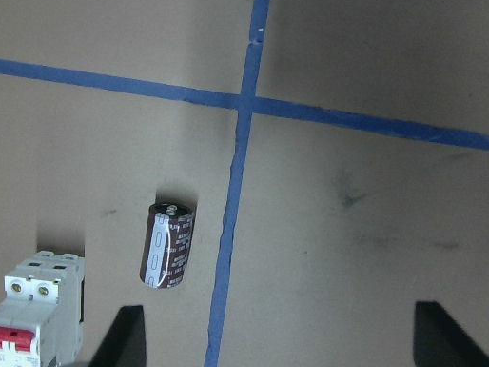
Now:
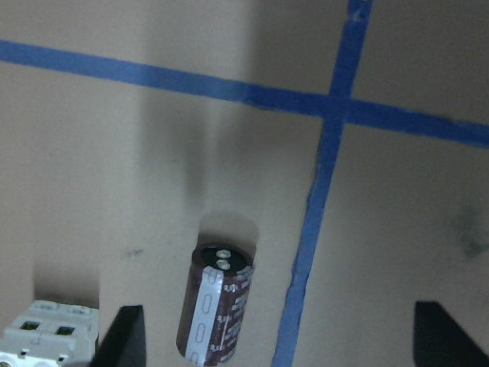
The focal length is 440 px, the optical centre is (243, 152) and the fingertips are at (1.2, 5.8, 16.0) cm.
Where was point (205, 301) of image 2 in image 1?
[157, 237]
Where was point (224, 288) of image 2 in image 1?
[170, 227]
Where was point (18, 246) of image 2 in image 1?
[26, 209]
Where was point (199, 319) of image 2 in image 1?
[153, 251]
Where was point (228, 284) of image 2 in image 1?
[173, 224]
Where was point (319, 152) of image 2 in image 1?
[236, 134]
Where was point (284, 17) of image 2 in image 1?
[209, 43]
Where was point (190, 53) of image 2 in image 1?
[147, 68]
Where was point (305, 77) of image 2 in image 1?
[224, 82]
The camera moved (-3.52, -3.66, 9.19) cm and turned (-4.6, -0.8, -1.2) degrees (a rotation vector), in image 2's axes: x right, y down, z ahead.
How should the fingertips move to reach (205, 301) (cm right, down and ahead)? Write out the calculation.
Match in image 1: (157, 237)
Lens distortion: small
With the camera's turn undone = (157, 237) rotated by (4.6, 0.8, 1.2) degrees = (163, 199)
Parallax in y = 199 - 301 = -102 px
Pixels from centre = 199 - 152 = 47 px
Depth = (focal length * move down - pixels from centre * move ahead) / parallax = (440 * (-3.66) - 47 * 9.19) / (-102) = (-1610.4 - 431.93) / (-102) = -2042.33 / (-102) = 20.0 cm
Right of the camera = (x - centre x) * depth / focal length = (205 - 243) * 20.0 / 440 = -1.7 cm
Down from the camera = (y - centre y) * depth / focal length = (301 - 152) * 20.0 / 440 = 6.8 cm
Offset = (right, down, depth) - fingertips = (-1.7, 6.8, 20.0) - (1.2, 5.8, 16.0) = (-2.9, 1.0, 4.0) cm
Would the fingertips close on that exact spot? no
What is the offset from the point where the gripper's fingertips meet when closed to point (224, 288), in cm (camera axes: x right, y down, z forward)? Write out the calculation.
Match in image 1: (170, 227)
Lens distortion: small
With the camera's turn undone = (170, 227) rotated by (4.6, 0.8, 1.2) degrees = (176, 189)
Parallax in y = 189 - 288 = -99 px
Pixels from centre = 189 - 152 = 37 px
Depth = (focal length * move down - pixels from centre * move ahead) / parallax = (440 * (-3.66) - 37 * 9.19) / (-99) = (-1610.4 - 340.03) / (-99) = -1950.43 / (-99) = 19.7 cm
Right of the camera = (x - centre x) * depth / focal length = (224 - 243) * 19.7 / 440 = -0.9 cm
Down from the camera = (y - centre y) * depth / focal length = (288 - 152) * 19.7 / 440 = 6.1 cm
Offset = (right, down, depth) - fingertips = (-0.9, 6.1, 19.7) - (1.2, 5.8, 16.0) = (-2.1, 0.3, 3.7) cm
Would the fingertips close on that exact spot? no
